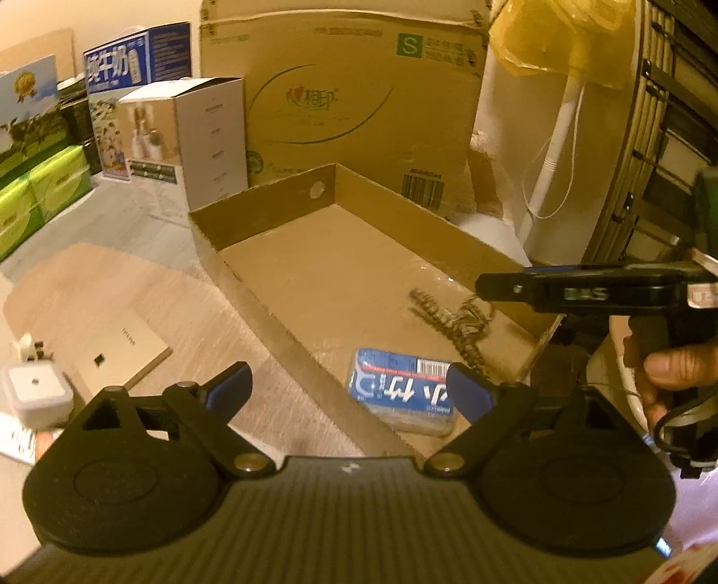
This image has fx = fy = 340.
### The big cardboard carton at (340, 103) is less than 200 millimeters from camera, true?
no

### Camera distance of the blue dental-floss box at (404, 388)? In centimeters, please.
Somewhere near 23 centimeters.

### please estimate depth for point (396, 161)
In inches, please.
Around 16 inches.

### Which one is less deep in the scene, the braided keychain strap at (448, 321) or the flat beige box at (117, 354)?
That's the flat beige box.

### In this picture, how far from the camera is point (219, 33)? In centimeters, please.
35 centimeters, roughly.

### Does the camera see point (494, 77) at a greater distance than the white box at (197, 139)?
yes

